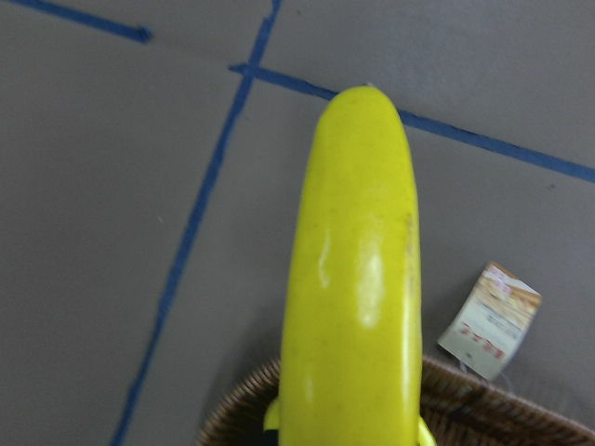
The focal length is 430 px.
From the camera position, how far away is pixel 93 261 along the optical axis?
1.097ft

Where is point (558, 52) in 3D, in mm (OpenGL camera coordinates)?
(200, 131, -331)

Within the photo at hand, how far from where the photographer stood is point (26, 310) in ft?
1.092

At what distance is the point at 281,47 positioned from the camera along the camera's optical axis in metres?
0.346

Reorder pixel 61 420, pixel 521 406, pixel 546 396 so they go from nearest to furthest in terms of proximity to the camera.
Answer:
pixel 521 406 → pixel 546 396 → pixel 61 420

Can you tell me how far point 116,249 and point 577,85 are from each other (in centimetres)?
37.6

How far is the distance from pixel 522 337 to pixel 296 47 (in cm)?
27.7

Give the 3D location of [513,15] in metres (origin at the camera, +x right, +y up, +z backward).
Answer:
(0.169, 0.162, -0.336)

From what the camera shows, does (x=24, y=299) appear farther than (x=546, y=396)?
Yes

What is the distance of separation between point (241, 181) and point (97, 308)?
0.147 m

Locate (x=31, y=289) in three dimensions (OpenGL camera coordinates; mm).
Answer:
(-209, -53, -335)

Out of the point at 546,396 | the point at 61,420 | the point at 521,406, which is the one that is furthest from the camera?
the point at 61,420

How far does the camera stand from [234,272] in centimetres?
32.6

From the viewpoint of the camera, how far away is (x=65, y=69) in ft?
1.169

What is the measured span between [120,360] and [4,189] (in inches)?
6.66

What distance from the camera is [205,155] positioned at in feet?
1.112

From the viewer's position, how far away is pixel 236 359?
0.317m

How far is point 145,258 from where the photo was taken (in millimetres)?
332

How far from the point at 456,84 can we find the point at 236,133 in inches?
6.91

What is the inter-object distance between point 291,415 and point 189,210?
231 mm

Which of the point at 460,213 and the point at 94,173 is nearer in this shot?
the point at 460,213

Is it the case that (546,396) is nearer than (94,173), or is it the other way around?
(546,396)

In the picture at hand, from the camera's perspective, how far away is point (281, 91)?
34.1 cm
